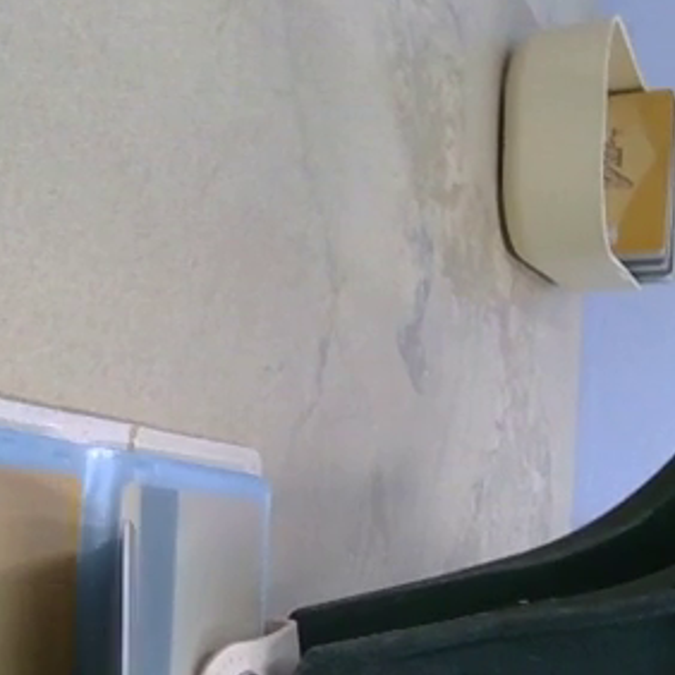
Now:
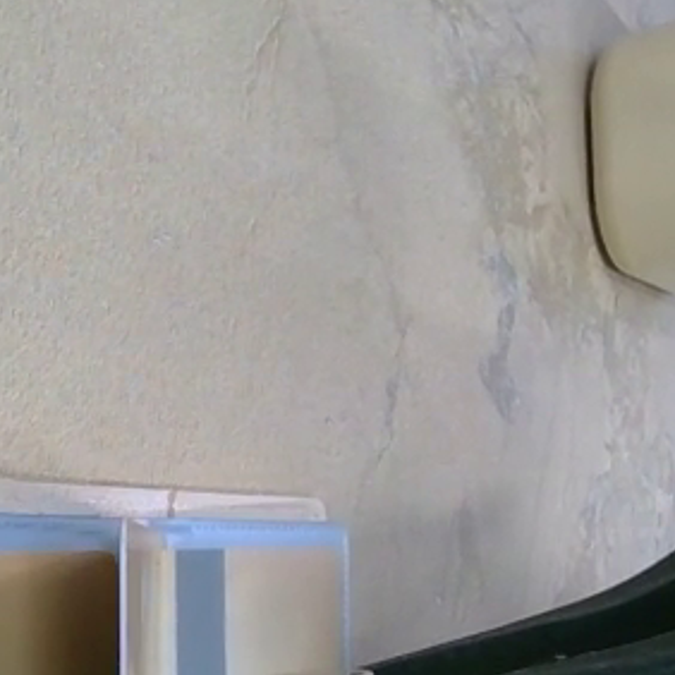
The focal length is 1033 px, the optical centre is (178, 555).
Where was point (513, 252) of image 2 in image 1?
[432, 227]
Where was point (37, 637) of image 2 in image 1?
[5, 557]
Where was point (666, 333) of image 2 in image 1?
[551, 323]
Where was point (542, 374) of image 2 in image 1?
[448, 349]
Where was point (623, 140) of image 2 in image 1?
[534, 130]
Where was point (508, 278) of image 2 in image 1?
[427, 251]
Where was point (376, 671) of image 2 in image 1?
[303, 619]
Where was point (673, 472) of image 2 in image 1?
[548, 456]
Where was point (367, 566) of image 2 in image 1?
[293, 517]
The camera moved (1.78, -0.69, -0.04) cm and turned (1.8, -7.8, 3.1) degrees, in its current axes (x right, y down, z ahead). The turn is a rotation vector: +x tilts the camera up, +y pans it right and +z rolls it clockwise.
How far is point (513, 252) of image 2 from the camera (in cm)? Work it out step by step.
Match in image 1: (432, 227)
Lens distortion: small
Without the rotation = (432, 227) rotated by (-1.8, 7.8, -3.1) degrees = (566, 232)
Shift in x = 566 - 513 = 53 px
Pixels from centre = 566 - 178 = 388 px
Depth = (focal length · move right - pixels from centre · move ahead) / shift = (1033 · 1.78 - 388 · (-0.04)) / 53 = (1838.74 - (-15.52)) / 53 = 1854.26 / 53 = 35.0 cm
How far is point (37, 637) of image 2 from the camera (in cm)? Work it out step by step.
Match in image 1: (5, 557)
Lens distortion: small
Without the rotation = (5, 557) rotated by (-1.8, 7.8, -3.1) degrees = (148, 595)
Shift in x = 148 - 37 = 111 px
Pixels from centre = 148 - 178 = -30 px
Depth = (focal length · move right - pixels from centre · move ahead) / shift = (1033 · 1.78 - (-30) · (-0.04)) / 111 = (1838.74 - 1.2) / 111 = 1837.54 / 111 = 16.6 cm
